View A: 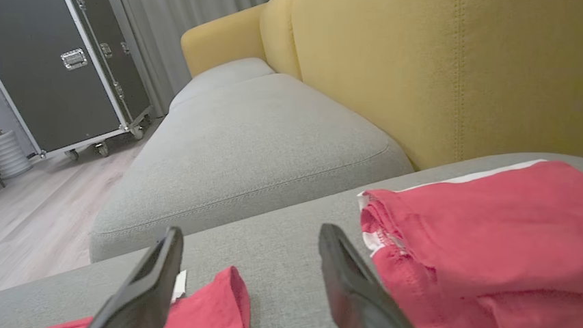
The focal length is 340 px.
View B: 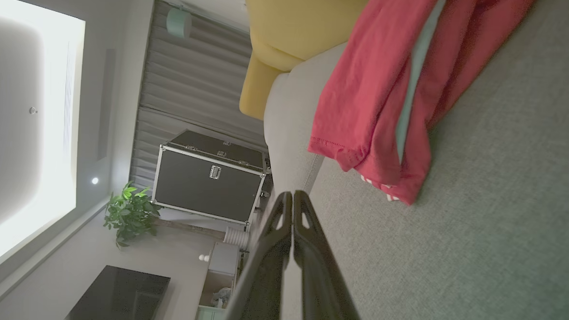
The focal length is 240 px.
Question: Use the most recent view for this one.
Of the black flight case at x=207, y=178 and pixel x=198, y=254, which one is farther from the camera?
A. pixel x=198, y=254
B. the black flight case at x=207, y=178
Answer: A

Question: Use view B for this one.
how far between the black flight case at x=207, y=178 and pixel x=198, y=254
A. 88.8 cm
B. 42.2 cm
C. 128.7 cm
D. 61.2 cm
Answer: C

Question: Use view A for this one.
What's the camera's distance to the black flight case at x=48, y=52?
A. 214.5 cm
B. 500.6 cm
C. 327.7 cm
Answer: A

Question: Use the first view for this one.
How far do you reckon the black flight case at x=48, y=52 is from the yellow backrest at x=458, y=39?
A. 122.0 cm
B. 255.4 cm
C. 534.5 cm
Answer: B

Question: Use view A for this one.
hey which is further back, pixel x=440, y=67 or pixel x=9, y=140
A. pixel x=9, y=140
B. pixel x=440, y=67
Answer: A

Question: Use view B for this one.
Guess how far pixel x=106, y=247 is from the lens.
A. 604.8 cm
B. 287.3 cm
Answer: B

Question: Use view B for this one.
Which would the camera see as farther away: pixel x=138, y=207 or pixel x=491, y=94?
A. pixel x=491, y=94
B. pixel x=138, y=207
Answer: B

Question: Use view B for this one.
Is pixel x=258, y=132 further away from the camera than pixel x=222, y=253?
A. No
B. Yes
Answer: B

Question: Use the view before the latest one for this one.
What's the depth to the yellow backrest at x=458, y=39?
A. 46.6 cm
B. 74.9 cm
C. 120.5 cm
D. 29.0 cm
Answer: A

